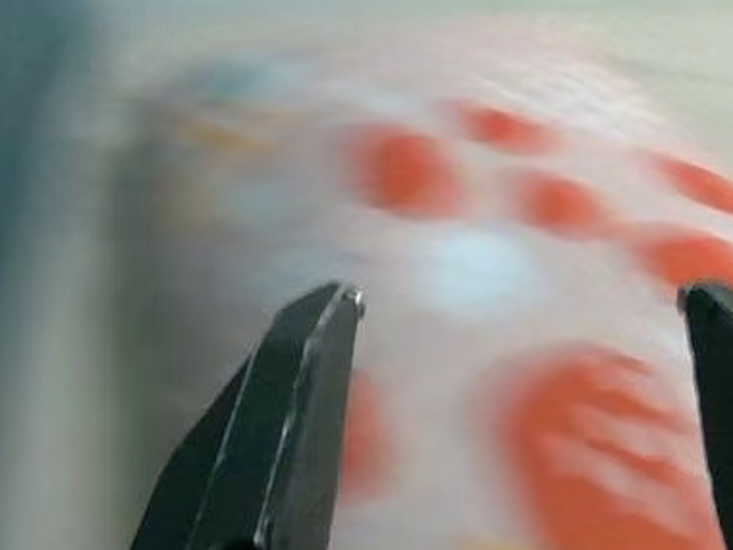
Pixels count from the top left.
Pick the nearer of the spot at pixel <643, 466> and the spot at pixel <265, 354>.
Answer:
the spot at pixel <265, 354>
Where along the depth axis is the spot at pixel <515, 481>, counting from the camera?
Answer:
about 247 millimeters
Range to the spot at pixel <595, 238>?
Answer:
about 340 millimeters
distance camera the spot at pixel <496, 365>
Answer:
about 283 millimeters
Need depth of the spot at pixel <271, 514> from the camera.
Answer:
about 73 millimeters
